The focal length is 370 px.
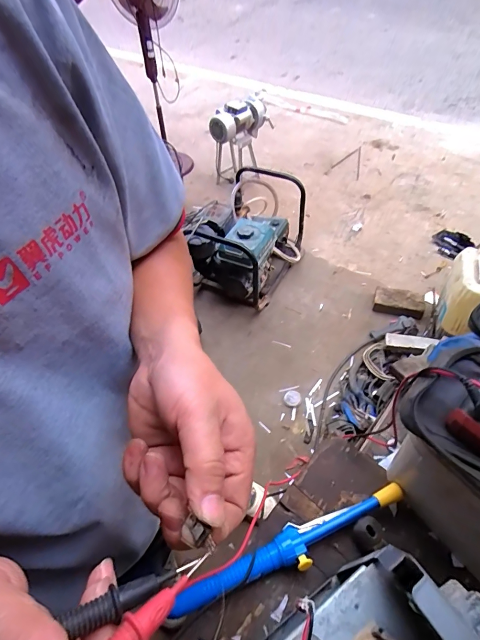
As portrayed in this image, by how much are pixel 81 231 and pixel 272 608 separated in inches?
17.26

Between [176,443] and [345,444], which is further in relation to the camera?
[345,444]

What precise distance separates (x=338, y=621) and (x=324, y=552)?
0.184 meters

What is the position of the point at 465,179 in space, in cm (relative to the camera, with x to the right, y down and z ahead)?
(136.6, -84.9, 221.1)

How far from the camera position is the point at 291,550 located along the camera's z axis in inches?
16.34

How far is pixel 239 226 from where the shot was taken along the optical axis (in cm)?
139.2

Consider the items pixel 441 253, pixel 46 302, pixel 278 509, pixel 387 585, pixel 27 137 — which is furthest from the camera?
pixel 441 253

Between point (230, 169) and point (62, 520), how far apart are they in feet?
6.340

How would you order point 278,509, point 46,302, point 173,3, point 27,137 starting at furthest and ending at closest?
point 173,3 > point 278,509 > point 46,302 > point 27,137

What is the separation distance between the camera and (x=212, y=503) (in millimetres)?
185

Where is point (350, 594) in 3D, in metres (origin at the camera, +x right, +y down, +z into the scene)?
(0.082, 0.204, 0.272)

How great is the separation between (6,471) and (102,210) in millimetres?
175

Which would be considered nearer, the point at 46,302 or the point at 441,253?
the point at 46,302

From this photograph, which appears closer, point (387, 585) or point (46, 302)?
point (46, 302)

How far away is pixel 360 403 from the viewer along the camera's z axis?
125.8 cm

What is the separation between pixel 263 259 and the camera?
4.674 feet

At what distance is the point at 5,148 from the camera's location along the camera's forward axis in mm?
184

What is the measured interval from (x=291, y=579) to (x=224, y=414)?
32.4cm

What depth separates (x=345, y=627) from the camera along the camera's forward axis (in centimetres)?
26.1

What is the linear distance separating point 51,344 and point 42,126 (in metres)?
0.127

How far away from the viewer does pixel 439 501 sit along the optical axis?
373 millimetres

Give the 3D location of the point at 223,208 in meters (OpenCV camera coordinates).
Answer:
(-0.066, -0.435, 1.426)

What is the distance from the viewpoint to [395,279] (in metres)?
1.822
